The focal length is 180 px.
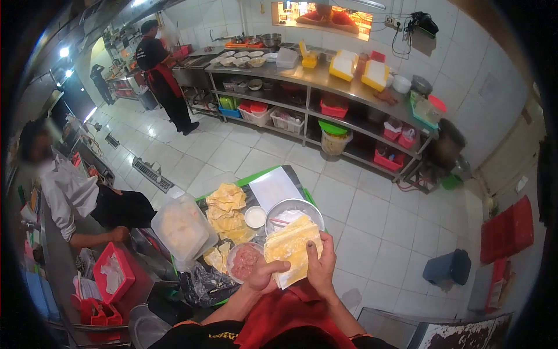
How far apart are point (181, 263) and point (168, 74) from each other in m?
2.035

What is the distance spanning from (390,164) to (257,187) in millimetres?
1425

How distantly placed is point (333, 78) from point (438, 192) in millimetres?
1862

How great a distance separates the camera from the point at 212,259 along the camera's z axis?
0.656 meters

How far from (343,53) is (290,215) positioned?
4.978 ft

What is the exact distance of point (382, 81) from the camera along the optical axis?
115.9cm

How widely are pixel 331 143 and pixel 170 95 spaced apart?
1891 millimetres

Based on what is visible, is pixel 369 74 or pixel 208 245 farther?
pixel 369 74

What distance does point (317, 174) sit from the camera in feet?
6.020

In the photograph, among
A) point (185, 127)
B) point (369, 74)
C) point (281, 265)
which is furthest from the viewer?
point (185, 127)

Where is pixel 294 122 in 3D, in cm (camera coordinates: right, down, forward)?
(14.7, -60.6, 175.9)

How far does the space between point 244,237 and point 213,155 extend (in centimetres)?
160.4

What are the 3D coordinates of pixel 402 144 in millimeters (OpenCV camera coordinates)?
(1100, -329, 1295)

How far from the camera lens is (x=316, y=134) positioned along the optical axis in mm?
1712

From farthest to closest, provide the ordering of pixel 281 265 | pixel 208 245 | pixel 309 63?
pixel 309 63 > pixel 208 245 > pixel 281 265

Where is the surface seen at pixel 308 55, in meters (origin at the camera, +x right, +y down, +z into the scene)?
(0.263, -1.154, 1.325)

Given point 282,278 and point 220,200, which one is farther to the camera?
point 220,200

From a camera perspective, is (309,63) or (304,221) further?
(309,63)

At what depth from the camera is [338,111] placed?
142.4cm

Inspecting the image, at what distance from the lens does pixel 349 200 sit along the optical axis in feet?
5.519

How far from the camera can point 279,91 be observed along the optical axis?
162.5cm

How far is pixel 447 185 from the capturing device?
1.403 m

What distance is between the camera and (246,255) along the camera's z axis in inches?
24.46
